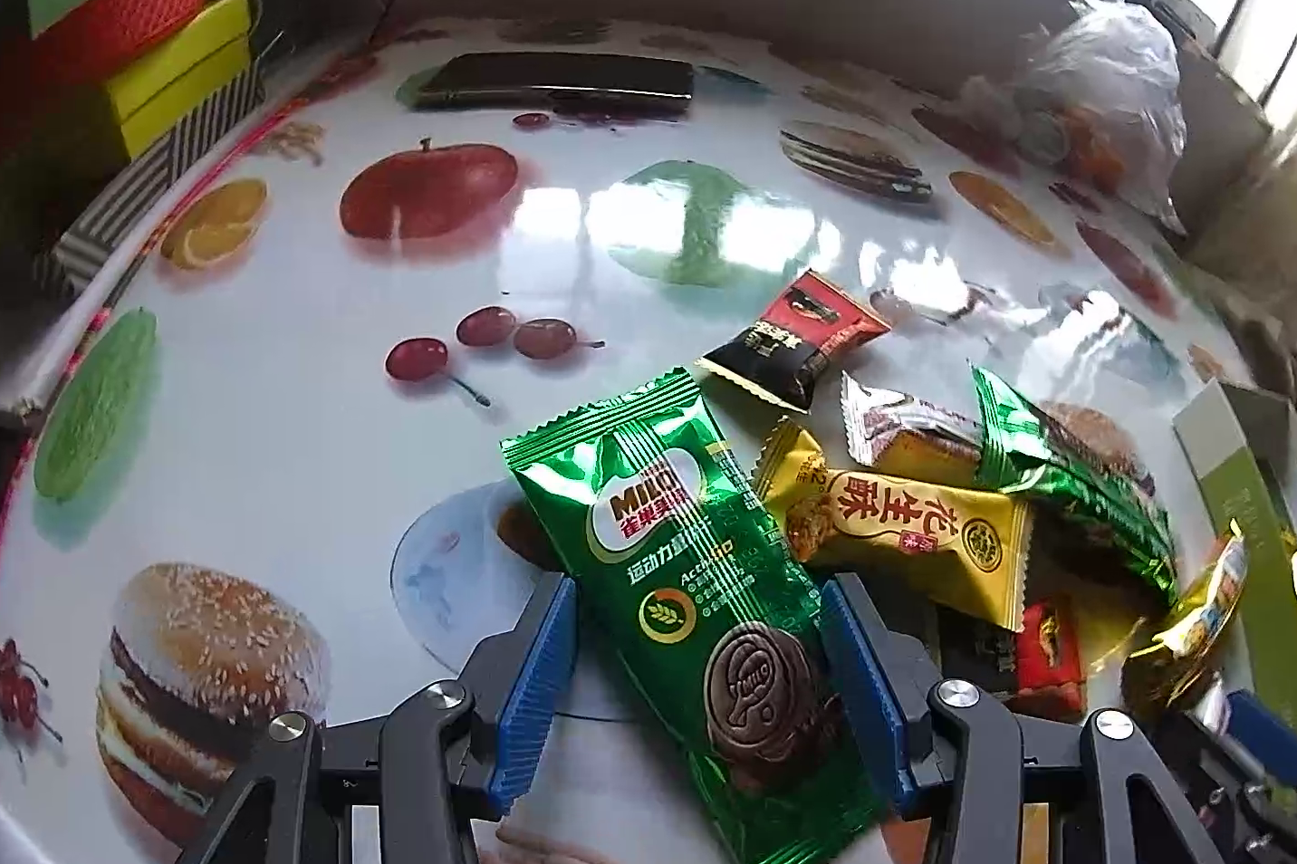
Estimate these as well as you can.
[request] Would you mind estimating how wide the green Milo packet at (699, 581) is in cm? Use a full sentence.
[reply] Side to side, the width of the green Milo packet at (699, 581) is about 4.7 cm.
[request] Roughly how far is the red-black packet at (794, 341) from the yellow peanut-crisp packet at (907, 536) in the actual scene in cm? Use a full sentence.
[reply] The vector from the red-black packet at (794, 341) to the yellow peanut-crisp packet at (907, 536) has a length of 7.0 cm.
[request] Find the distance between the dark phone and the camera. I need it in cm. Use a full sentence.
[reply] From the viewpoint of this photo, the dark phone is 26.3 cm away.
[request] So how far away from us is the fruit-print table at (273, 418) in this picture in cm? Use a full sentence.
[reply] In camera coordinates, the fruit-print table has a depth of 13.7 cm.
